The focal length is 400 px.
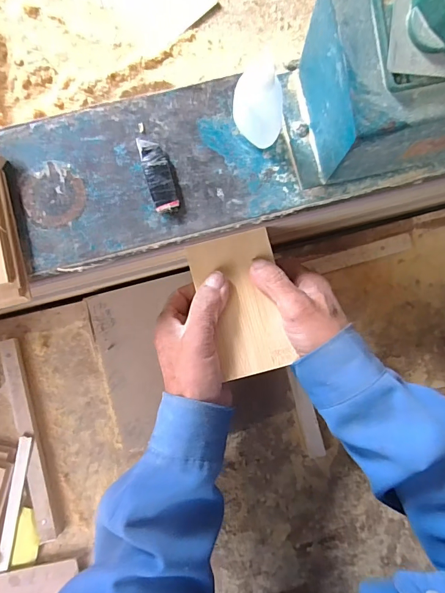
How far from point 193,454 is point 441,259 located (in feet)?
1.211

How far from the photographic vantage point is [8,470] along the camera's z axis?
44.7 cm

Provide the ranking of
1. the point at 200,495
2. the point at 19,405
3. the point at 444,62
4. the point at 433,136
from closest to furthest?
the point at 444,62 < the point at 433,136 < the point at 200,495 < the point at 19,405

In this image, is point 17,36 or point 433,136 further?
point 17,36

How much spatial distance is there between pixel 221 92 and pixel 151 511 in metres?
0.350

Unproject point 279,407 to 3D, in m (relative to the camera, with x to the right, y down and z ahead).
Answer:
(0.066, 0.129, 0.460)

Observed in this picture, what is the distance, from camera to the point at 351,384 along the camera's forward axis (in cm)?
31.9

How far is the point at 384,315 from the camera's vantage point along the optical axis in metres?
0.478

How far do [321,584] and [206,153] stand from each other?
1.582 ft

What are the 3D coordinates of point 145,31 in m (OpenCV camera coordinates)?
(-0.094, -0.322, 0.480)

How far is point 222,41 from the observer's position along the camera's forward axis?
48.5cm

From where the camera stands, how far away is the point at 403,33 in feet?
0.766

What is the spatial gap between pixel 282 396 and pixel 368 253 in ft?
0.639

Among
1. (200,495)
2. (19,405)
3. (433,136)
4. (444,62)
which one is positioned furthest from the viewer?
(19,405)

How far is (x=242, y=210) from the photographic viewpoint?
33.0 cm

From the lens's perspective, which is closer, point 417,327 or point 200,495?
point 200,495

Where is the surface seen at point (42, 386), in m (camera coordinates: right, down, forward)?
(-0.214, 0.106, 0.470)

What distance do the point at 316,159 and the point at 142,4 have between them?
13.33 inches

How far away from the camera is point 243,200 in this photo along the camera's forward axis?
331mm

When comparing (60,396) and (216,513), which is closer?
(216,513)

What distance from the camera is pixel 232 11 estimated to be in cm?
48.9

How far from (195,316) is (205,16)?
1.284 ft

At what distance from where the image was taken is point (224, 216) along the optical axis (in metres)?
0.329
